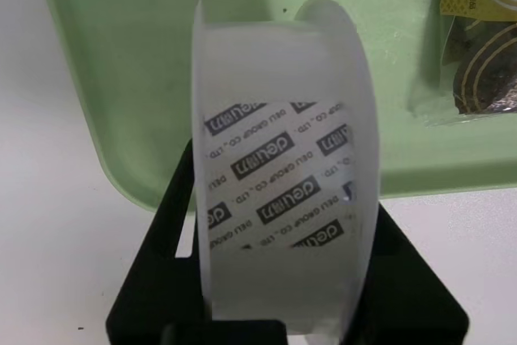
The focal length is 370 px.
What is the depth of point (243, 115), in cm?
7.5
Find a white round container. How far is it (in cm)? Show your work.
Pixel: (283, 177)
Edges: (195, 180), (378, 173)
Size in pixels = √((378 - 195)² + (180 - 173)²) = 183 px
Real size ≈ 3.8 cm
Depth = focal length × real size / size in pixels = 370 × 3.8 / 183 = 7.7 cm
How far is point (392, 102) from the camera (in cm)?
16.2
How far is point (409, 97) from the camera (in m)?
0.16
